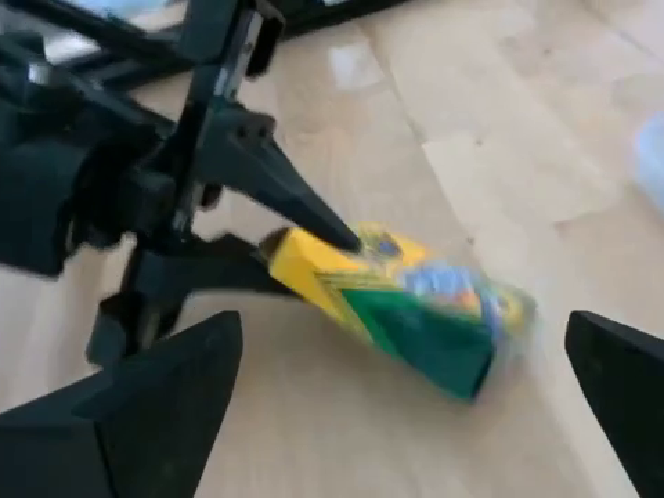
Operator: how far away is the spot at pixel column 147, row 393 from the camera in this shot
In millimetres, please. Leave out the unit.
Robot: 70
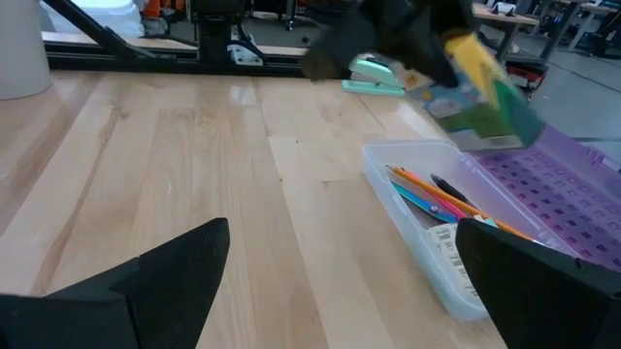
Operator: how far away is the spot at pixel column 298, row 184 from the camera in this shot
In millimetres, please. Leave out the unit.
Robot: 347
